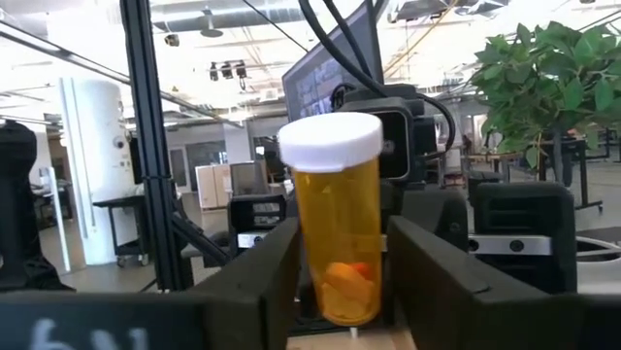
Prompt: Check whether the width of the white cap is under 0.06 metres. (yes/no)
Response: yes

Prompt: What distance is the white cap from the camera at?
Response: Somewhere near 0.074 metres.

